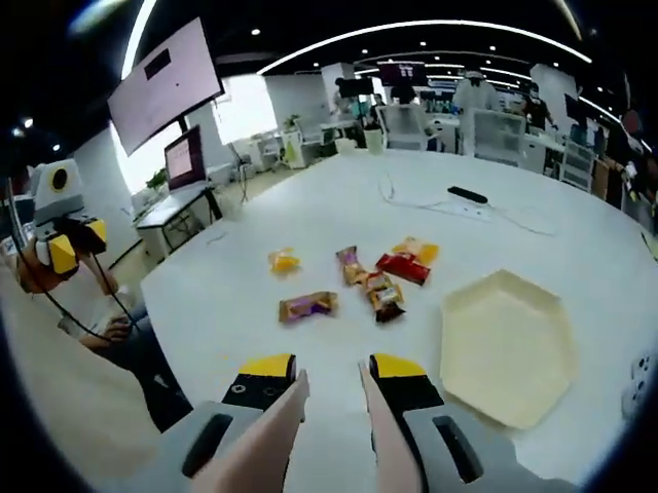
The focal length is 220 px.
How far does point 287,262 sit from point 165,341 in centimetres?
27.5

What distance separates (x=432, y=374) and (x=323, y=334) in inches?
5.58

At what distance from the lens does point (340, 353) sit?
23.7 cm

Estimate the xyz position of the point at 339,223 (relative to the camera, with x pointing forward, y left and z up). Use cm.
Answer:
(47.4, -1.5, 6.9)

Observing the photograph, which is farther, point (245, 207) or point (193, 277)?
point (245, 207)

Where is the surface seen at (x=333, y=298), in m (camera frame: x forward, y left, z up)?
(0.295, -0.001, -0.060)

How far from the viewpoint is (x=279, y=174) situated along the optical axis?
12.833 feet

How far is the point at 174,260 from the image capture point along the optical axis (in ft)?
1.648

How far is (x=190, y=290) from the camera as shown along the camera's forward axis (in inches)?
15.00

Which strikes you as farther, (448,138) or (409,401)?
(448,138)

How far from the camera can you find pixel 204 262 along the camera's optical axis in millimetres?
457

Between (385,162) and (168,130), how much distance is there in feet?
14.014

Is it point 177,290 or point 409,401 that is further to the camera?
point 177,290

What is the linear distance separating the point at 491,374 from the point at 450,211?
37.1cm

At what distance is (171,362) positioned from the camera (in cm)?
24.4

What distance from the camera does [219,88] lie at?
1.499 feet

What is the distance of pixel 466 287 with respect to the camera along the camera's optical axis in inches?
9.31

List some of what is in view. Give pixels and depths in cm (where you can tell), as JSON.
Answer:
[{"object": "black remote", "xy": [465, 195], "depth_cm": 46.5}, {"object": "white cable", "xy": [413, 204]}, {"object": "large white table", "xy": [308, 206], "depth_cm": 57.4}, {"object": "yellow candy", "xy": [284, 261], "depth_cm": 36.3}, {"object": "purple-and-gold bar", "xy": [308, 305], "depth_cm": 28.3}, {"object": "orange-yellow packet", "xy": [415, 251], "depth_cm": 33.0}]
